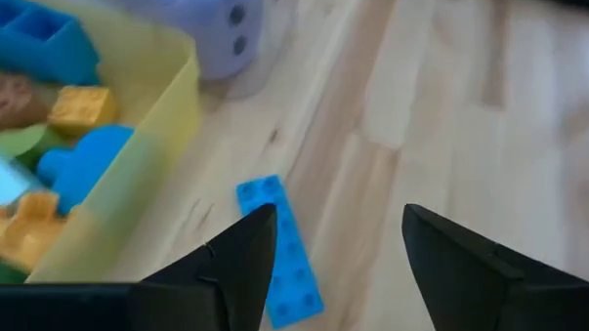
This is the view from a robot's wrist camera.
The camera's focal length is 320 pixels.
<question>Scanning the gripper left-to-right across the camera view, does it line up with the yellow block at (85, 107) after or before crossing where it is now?</question>
<answer>before</answer>
<question>Say someone nudges the yellow block at (85, 107) straight away from the middle of the picture. Would it slide left or right?</question>
<answer>left</answer>
<question>If each half of the frame held a separate inventory, which half's inventory, left or right, would contain the long blue block at (46, 48)?</question>
<answer>left</answer>
<question>Which direction, right or left, in the camera's frame, would you tell someone to slide the gripper so it sits level with the long blue block at (46, 48) side to side?</question>
<answer>left</answer>
